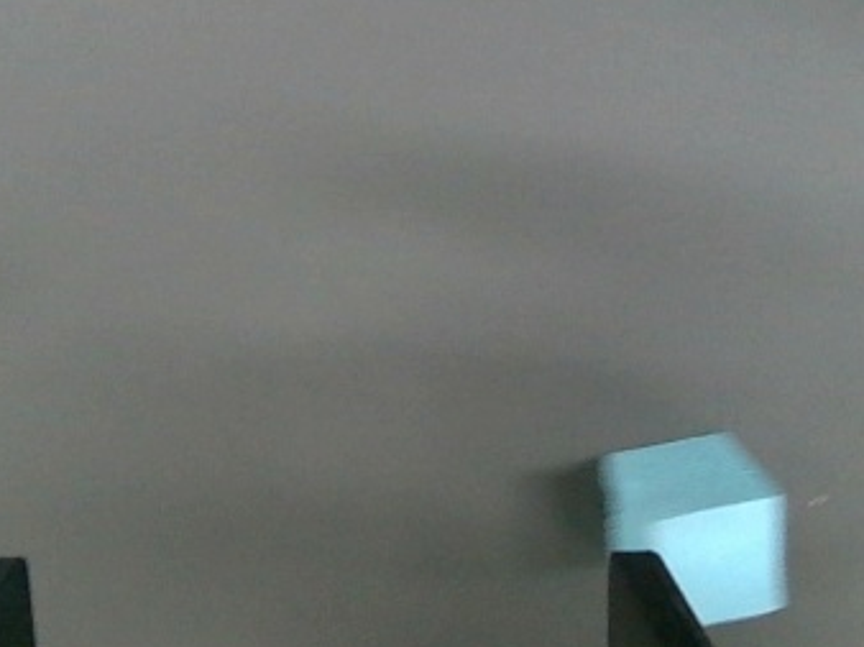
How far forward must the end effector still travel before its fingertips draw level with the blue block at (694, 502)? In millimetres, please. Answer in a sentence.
Only counting the approach direction, the blue block at (694, 502) is forward of the fingertip plane by 288 millimetres.
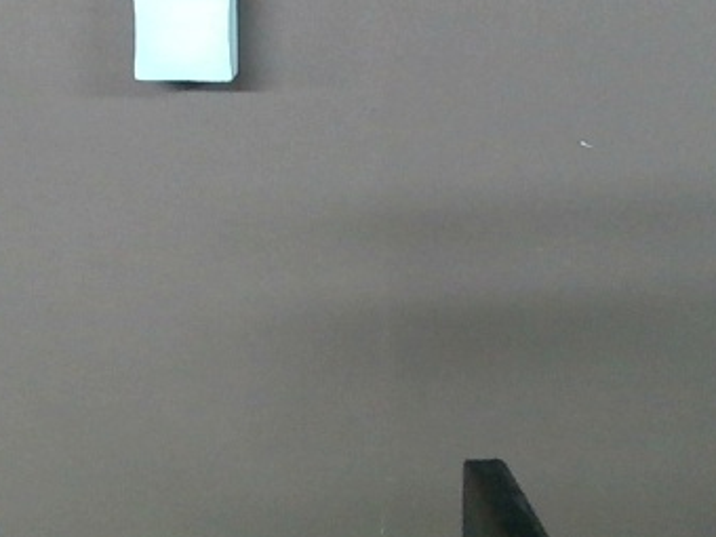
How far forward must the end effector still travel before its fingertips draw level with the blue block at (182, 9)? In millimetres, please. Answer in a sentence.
Only counting the approach direction, the blue block at (182, 9) is forward of the fingertip plane by 326 millimetres.
